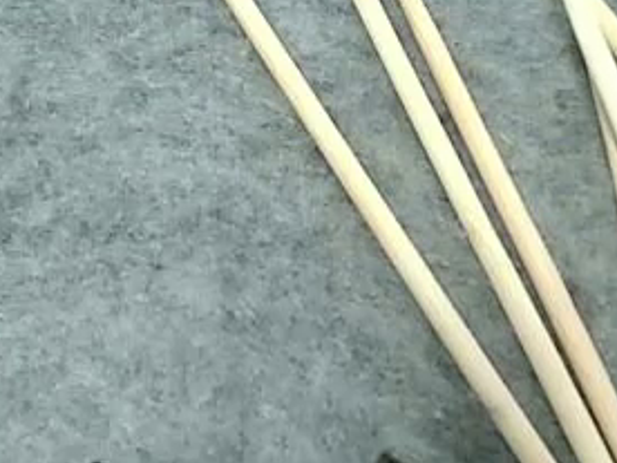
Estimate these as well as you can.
**Question:** Depth-wise, pixel (345, 1) or pixel (191, 200): which comes first? Tell me briefly.
**Answer:** Pixel (191, 200) is closer to the camera.

**Question:** Is pixel (559, 229) nearer to the point the photo was taken from than pixel (162, 341)? Return a boolean.
**Answer:** False

**Question:** How far does pixel (242, 361) sit from pixel (488, 334)? Tell me briefly.
**Answer:** 5.2 cm or so.

**Question:** Pick the nearer of pixel (242, 361) and pixel (604, 7). Tell me briefly.
**Answer:** The closer one is pixel (242, 361).

**Question:** Tell me how far into the scene pixel (488, 334) sits, measured from the camera. Tell me briefly.
**Answer:** Close to 21.4 cm.

**Question:** Report the point-to-point distance between pixel (162, 341) and pixel (559, 229). Tell me briefly.
**Answer:** ~9.3 cm

**Question:** Calculate the distance from pixel (345, 1) to pixel (604, 7). Tell me briefly.
**Answer:** They're about 6.6 cm apart.

